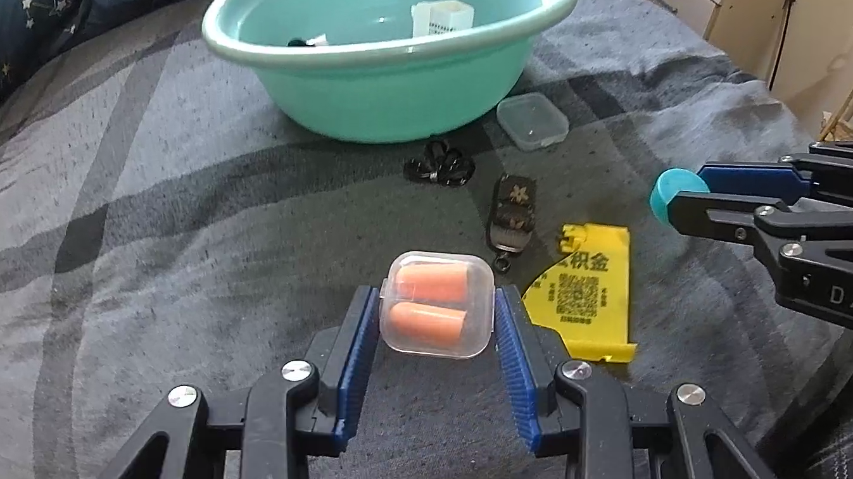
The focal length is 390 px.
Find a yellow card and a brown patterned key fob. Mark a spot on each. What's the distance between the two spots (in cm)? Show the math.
Yellow card: pixel (592, 297), depth: about 17.6 cm
Brown patterned key fob: pixel (510, 217), depth: about 20.1 cm
Offset in the image plane: about 5.5 cm
Depth offset = 20.1 - 17.6 = 2.5 cm
Straight-line distance = sqrt(offset in the image plane^2 + depth offset^2) = sqrt(5.5^2 + 2.5^2) = 6.0 cm
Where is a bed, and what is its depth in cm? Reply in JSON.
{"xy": [155, 202], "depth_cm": 22.5}
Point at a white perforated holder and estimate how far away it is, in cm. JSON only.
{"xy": [443, 18], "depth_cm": 31.7}
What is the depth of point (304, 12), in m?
0.32
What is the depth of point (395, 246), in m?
0.21
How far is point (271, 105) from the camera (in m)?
0.29
